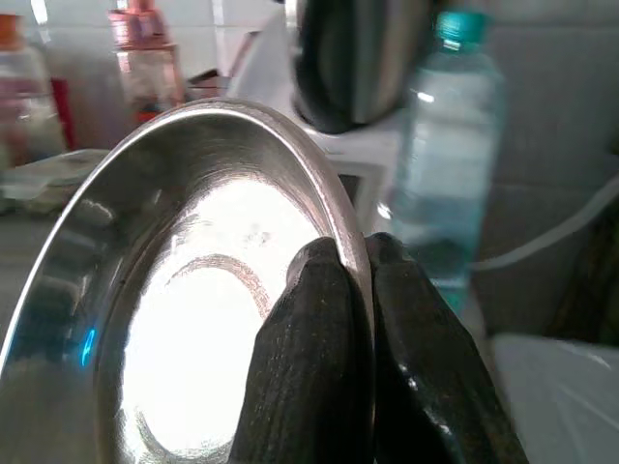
Tell me the distance from the viewpoint to the surface at [134, 287]. Report lengths in inches. Digits only. 7.1
Work out which of the surface at [412, 191] and the surface at [156, 58] is closer to the camera. surface at [412, 191]
Based on this photo, what's the distance between the surface at [412, 191] and the surface at [134, 287] (inches)? Digits only. 8.0
